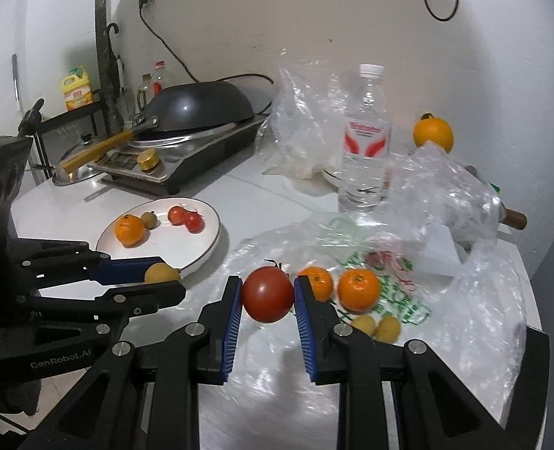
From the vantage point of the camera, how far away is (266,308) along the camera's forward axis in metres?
0.112

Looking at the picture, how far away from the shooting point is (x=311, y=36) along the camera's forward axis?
50.4cm

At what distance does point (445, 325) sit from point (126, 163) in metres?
0.561

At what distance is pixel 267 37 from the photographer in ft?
1.809

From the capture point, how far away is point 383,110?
0.264m

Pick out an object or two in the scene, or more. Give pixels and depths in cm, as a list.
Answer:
- red tomato (267,294): 11.3 cm

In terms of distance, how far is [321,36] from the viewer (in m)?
0.495

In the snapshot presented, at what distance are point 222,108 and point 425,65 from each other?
1.647ft

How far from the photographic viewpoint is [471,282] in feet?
0.638

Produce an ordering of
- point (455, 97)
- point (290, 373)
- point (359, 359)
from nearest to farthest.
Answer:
point (359, 359) < point (290, 373) < point (455, 97)

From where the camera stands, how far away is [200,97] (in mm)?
491

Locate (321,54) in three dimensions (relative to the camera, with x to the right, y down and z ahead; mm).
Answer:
(120, -441, 524)

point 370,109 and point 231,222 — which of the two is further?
point 231,222

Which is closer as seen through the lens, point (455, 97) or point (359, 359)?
point (359, 359)

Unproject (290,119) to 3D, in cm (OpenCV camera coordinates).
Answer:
(2.2, -16.1, 35.5)

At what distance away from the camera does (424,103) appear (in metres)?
0.474

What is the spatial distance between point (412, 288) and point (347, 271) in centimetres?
7.9

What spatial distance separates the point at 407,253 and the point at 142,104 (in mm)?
972
